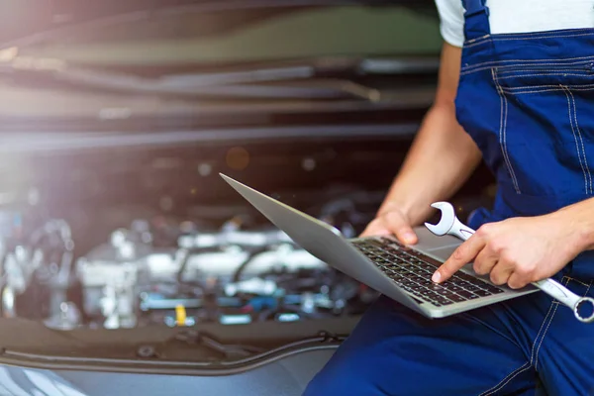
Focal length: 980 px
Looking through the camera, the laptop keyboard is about 114 centimetres away.
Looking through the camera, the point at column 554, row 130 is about 114 centimetres away.
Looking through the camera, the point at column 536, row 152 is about 116 centimetres away.
